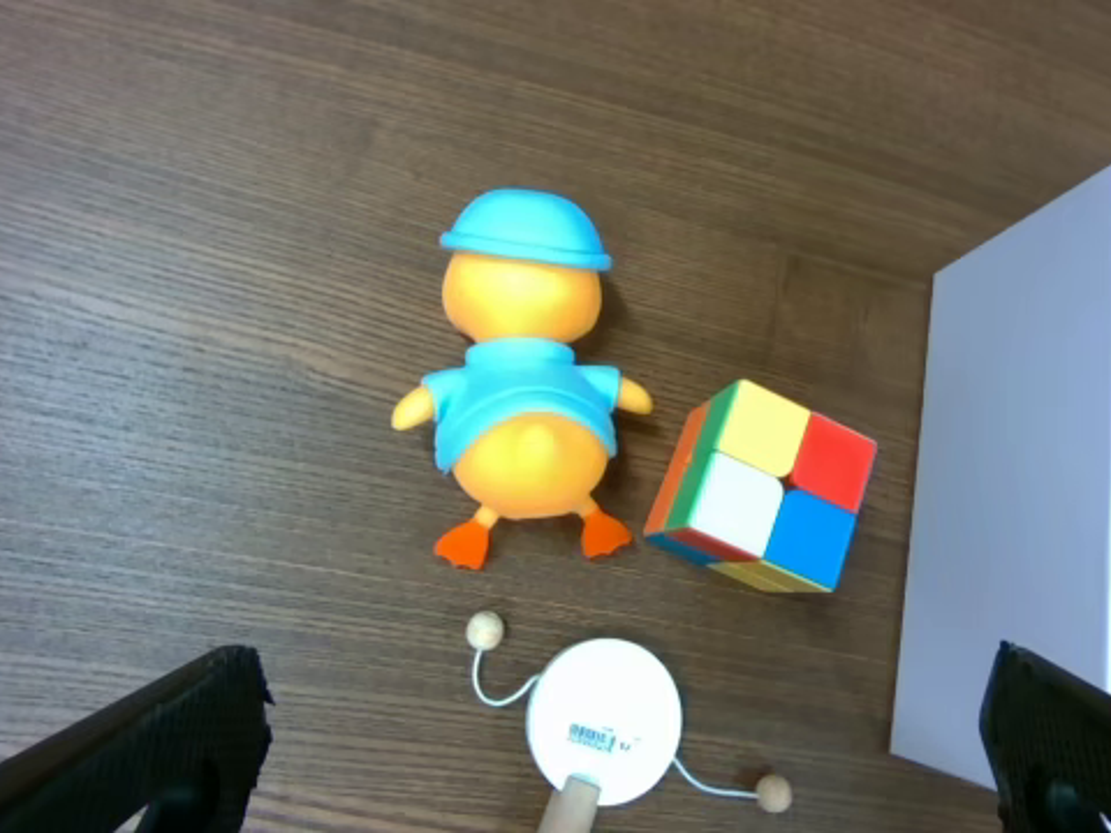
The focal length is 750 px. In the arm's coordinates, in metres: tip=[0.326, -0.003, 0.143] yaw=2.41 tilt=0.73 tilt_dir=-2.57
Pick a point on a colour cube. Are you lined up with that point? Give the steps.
Colour cube: at (758, 500)
Where the gripper would land if it went straight down: (511, 632)
Error right in the picture: about 0.067 m
Error up in the picture: about 0.040 m
Picture right, in the arm's axes = (cos(yaw), sin(yaw)) = (cos(2.41), sin(2.41)) = (-0.744, 0.668)
Picture up, in the arm's axes = (-sin(yaw), cos(yaw)) = (-0.668, -0.744)
Move = error right * picture right + error up * picture up = 0.067 * (-0.744, 0.668) + 0.040 * (-0.668, -0.744) = (-0.077, 0.015) m
Goal = tip + move = (0.326, -0.003) + (-0.077, 0.015) = (0.249, 0.012) m
Length of the move = sqrt((-0.077)^2 + 0.015^2) = 0.078 m
Lined up (within 0.02 m)? 0.078 >= 0.02, so no
